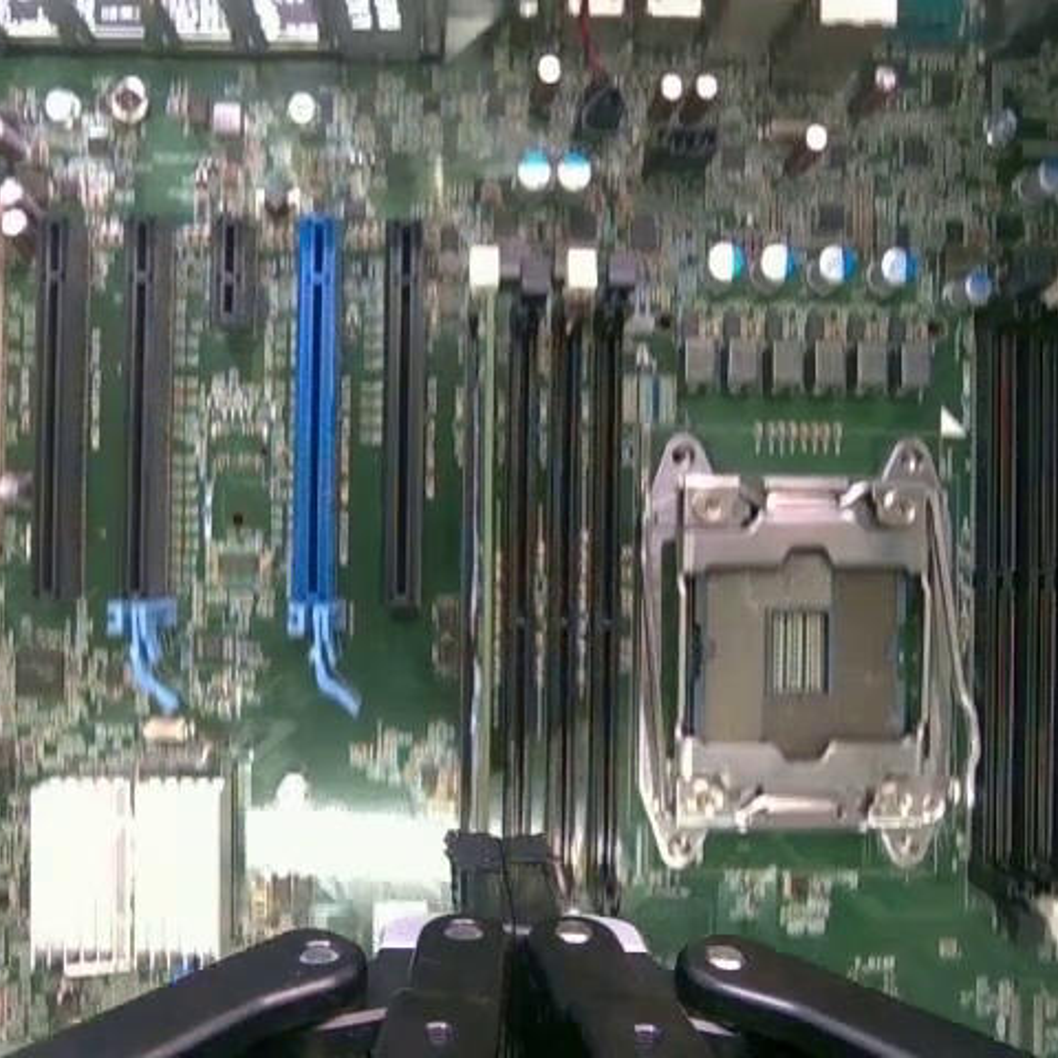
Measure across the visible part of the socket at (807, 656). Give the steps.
Real size ≈ 8.4 cm
Endpoints: (807, 477), (807, 829)
Apparent size = 829 − 477 = 352 px
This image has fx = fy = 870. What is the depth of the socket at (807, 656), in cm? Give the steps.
Depth = focal length × real size ÷ apparent size = 870 × 8.4 ÷ 352 = 20.8 cm
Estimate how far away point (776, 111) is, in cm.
21.2
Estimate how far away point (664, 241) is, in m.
0.211
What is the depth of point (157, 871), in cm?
20.0
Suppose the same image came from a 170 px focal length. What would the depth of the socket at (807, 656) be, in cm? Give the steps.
Depth = focal length × real size ÷ apparent size = 170 × 8.4 ÷ 352 = 4.1 cm
